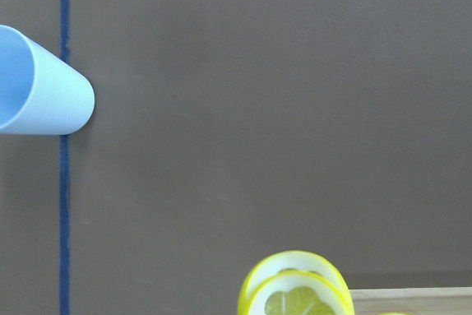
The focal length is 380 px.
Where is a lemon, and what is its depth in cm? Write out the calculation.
Location: (294, 303)
Endpoints: (247, 303), (347, 303)
Size in the image = 347 - 247 = 100 px
Actual size: about 3.5 cm
Distance from the camera = focal length * actual size / size in the image = 380 * 3.5 / 100 = 13.3 cm
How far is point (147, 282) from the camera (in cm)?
31.1
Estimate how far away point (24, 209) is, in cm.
33.9
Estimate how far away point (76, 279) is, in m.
0.322
